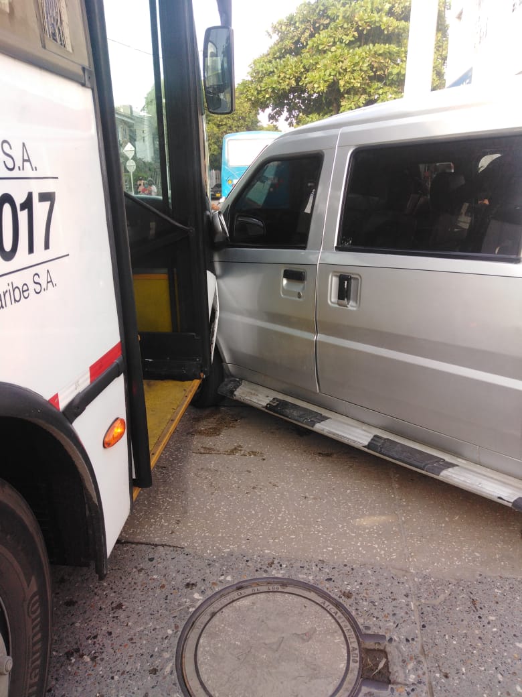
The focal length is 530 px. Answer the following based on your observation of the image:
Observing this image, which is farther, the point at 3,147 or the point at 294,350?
the point at 294,350

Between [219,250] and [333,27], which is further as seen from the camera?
[333,27]

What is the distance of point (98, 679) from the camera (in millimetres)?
2027

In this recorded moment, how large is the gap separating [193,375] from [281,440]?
81 cm

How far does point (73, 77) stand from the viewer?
172 cm

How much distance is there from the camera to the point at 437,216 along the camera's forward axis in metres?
2.73

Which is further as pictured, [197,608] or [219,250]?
[219,250]

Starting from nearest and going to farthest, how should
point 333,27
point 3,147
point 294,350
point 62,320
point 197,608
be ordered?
point 3,147 < point 62,320 < point 197,608 < point 294,350 < point 333,27

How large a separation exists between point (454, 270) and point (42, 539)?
2.10 m

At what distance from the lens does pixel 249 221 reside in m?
3.75

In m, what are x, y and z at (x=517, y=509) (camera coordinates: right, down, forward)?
(1.19, 0.75, 2.48)

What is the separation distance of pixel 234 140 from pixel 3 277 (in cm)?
1894

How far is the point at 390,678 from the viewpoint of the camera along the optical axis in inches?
79.0

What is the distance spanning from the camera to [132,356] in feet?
7.31

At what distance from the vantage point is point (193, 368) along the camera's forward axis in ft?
12.2

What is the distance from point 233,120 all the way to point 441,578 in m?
38.1

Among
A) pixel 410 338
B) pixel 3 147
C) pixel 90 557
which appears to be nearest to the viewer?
pixel 3 147

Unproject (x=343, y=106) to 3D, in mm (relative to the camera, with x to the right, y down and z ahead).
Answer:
(2938, -8577, 18984)

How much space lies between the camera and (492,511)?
9.90ft

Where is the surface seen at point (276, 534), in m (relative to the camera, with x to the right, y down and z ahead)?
(0.08, 0.99, 2.84)

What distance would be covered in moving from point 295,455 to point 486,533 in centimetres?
130

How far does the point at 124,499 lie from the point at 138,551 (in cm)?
68

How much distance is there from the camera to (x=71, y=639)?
2.21m
